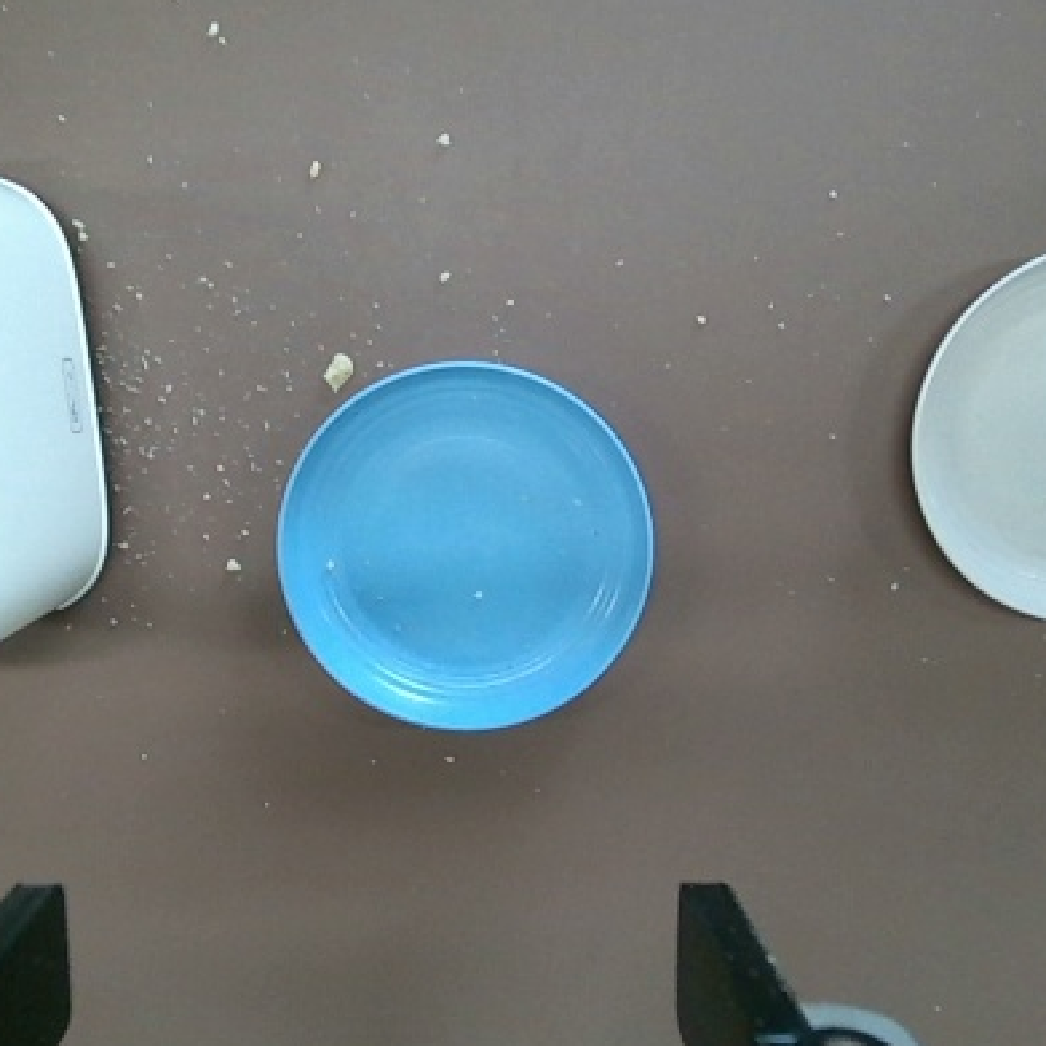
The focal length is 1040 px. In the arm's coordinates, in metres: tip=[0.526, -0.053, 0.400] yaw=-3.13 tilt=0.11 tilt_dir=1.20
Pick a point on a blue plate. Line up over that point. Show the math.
Blue plate: pixel (466, 523)
Where the gripper would land: (453, 489)
Gap right in the picture ~ 0.007 m
Gap up in the picture ~ -0.018 m
Picture right, in the arm's axes = (cos(yaw), sin(yaw)) = (cos(-3.13), sin(-3.13)) = (-1.000, -0.012)
Picture up, in the arm's axes = (-sin(yaw), cos(yaw)) = (0.012, -1.000)
Move = gap right * picture right + gap up * picture up = 0.007 * (-1.000, -0.012) + (-0.018) * (0.012, -1.000) = (-0.007, 0.018) m
New position = tip + move = (0.526, -0.053) + (-0.007, 0.018) = (0.519, -0.035) m
Length of the move = sqrt((-0.007)**2 + 0.018**2) = 0.019 m
Already lined up (within 0.02 m)? 0.019 < 0.02, so yes
